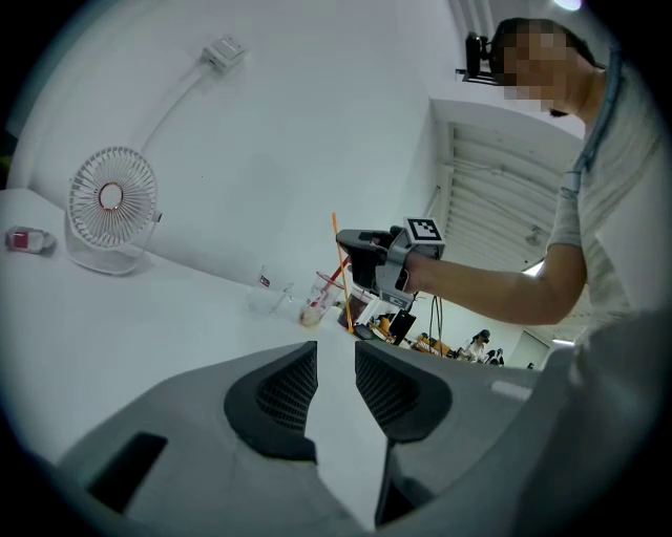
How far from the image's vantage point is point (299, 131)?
16.52 inches

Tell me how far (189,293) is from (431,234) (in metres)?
0.46

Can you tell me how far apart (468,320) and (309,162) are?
5351 millimetres

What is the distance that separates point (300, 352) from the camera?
82mm

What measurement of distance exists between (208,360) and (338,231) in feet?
2.30

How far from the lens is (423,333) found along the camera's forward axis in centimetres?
388.9

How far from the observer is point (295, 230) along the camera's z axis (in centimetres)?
59.0

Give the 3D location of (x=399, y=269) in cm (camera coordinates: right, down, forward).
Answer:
(10.1, 0.7, 24.1)

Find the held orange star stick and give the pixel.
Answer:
(340, 274)

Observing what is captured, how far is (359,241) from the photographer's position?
11.13 inches

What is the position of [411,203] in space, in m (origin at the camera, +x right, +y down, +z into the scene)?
(0.676, -0.545, 1.295)

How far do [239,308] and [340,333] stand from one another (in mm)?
309

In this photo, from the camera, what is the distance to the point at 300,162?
0.48 meters

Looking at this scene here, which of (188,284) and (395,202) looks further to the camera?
(395,202)

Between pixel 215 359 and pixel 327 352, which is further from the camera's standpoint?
pixel 327 352

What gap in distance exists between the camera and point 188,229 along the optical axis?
33.0 centimetres

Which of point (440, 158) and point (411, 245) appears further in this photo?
point (440, 158)

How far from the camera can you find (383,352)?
0.08 m
